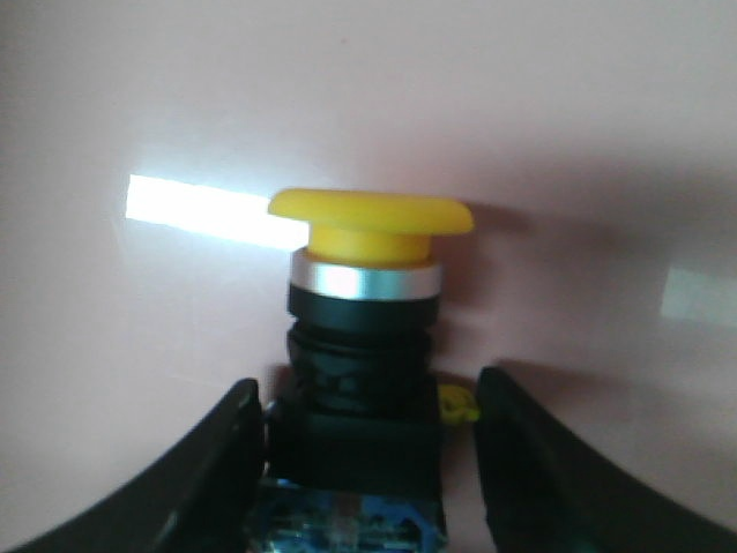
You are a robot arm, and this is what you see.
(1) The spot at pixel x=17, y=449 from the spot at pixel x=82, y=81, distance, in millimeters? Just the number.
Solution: 90
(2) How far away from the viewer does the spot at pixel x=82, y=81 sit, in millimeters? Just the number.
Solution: 132
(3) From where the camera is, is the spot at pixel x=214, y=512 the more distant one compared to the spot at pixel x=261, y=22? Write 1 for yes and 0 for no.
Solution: 0
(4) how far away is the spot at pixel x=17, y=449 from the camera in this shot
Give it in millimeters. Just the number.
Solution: 140
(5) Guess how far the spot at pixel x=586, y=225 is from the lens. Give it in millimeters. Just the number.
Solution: 127
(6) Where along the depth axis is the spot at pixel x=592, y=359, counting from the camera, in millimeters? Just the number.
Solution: 129
